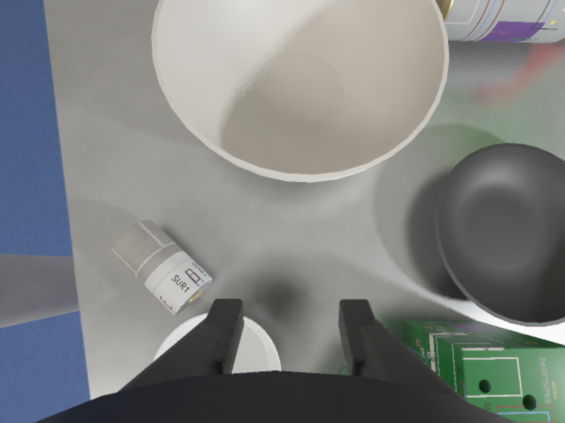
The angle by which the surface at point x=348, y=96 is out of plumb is 78°.
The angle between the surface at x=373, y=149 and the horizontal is 58°.
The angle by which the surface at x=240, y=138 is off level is 44°.
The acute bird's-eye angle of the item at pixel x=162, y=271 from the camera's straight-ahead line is 49°.
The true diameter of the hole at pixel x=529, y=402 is 0.7 cm.
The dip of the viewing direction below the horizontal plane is 80°.
